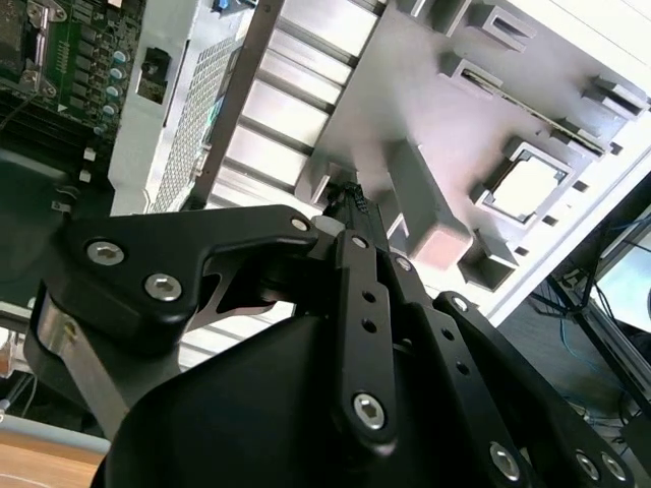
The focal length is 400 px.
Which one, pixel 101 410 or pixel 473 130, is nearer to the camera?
pixel 101 410

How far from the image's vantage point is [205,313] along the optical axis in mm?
100

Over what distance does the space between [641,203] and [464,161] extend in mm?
1074

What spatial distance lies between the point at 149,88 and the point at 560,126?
0.288m

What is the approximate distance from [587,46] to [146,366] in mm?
359

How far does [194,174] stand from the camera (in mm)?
322

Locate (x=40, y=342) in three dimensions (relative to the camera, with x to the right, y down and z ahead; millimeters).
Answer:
(-61, 22, 85)

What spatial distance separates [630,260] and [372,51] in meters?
1.372

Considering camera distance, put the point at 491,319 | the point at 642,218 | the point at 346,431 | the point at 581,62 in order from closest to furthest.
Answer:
1. the point at 346,431
2. the point at 581,62
3. the point at 491,319
4. the point at 642,218

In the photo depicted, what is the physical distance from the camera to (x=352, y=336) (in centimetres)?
8.1

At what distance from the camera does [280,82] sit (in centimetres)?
31.5

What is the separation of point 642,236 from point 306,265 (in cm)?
147.7

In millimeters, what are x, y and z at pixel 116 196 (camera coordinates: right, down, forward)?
(-99, -21, 191)

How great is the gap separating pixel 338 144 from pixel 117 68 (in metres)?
0.173

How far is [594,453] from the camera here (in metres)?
0.083

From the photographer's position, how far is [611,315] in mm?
1086

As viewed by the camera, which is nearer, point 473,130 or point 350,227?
point 350,227

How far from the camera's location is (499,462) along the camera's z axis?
0.067 meters

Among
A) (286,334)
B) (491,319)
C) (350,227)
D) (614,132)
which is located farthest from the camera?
(491,319)

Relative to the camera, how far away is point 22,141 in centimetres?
31.8

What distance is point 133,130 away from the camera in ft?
0.532

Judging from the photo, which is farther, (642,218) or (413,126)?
(642,218)

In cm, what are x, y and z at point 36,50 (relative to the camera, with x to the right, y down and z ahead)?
(-20.3, -13.4, 28.1)
